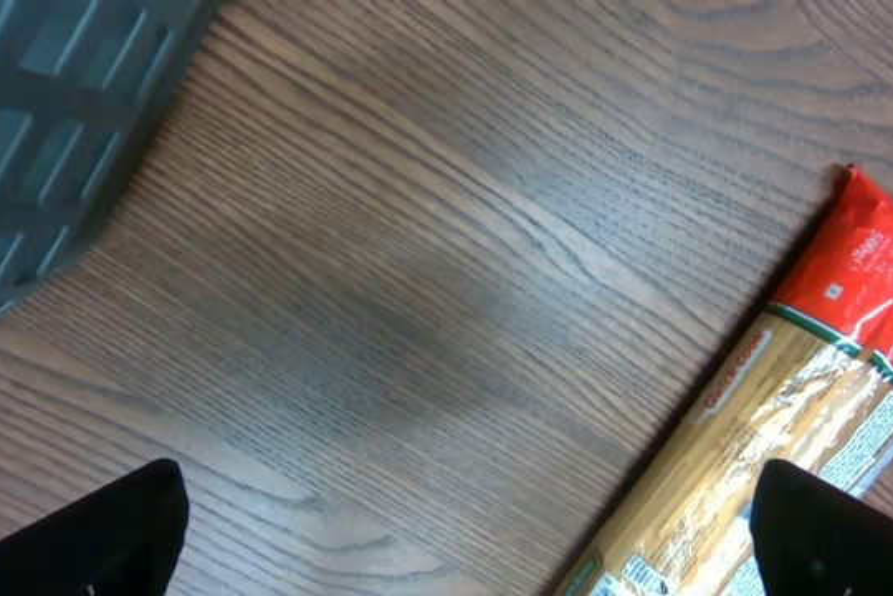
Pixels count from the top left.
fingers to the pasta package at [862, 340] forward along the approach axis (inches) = 4.6
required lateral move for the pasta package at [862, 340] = right
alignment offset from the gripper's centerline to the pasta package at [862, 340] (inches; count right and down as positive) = [6.5, 1.5]
